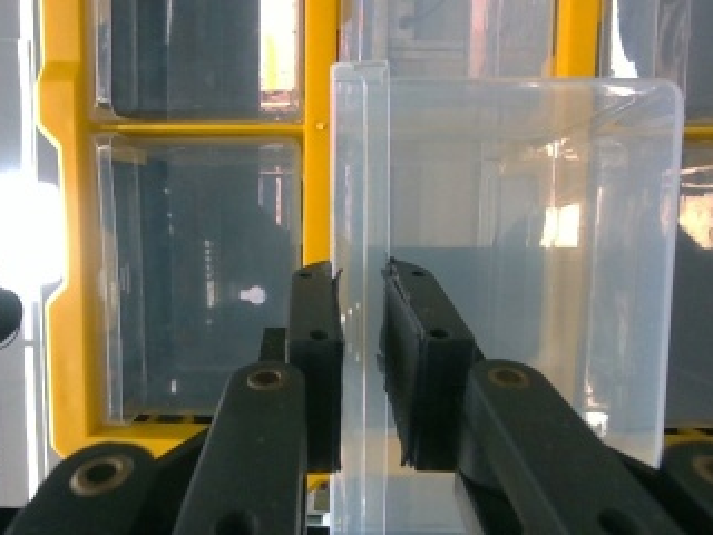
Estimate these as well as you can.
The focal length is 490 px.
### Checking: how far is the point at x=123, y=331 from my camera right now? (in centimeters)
The depth is 18.4 centimeters.

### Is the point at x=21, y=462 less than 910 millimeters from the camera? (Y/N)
N

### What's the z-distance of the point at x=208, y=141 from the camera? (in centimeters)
Approximately 18.6 centimeters.

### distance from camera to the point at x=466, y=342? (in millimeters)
Roughly 77 millimeters from the viewpoint.

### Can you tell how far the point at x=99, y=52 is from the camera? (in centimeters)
17.3 centimeters from the camera.

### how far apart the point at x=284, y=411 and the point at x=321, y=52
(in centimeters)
Approximately 15.2 centimeters.

